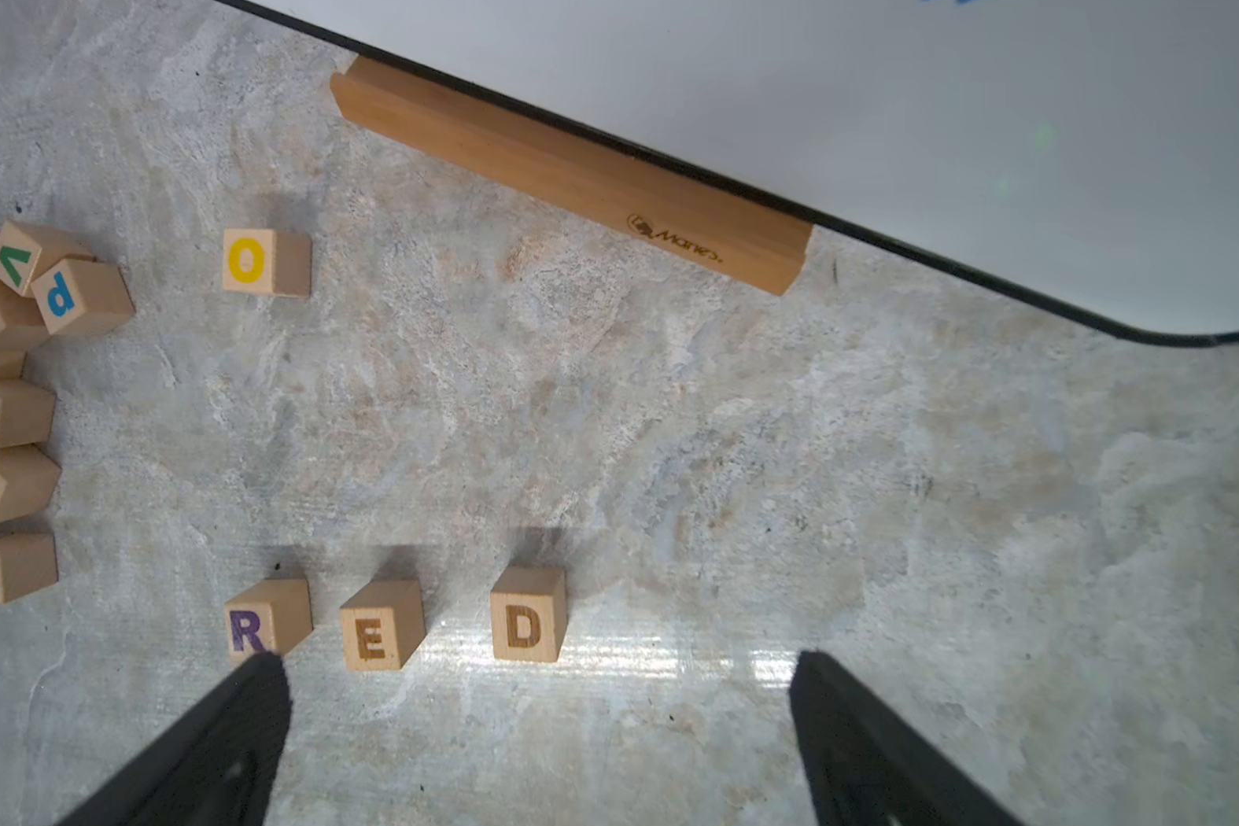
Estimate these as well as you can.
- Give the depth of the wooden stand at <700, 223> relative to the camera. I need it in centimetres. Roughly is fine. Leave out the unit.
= 19
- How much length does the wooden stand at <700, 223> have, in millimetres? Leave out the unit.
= 191
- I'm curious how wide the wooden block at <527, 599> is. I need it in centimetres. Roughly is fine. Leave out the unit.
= 3
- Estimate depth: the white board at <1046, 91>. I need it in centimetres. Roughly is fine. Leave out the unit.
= 12
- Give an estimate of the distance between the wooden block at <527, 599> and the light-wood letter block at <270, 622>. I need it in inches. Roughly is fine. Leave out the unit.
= 5
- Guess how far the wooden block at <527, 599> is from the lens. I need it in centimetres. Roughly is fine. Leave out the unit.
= 24
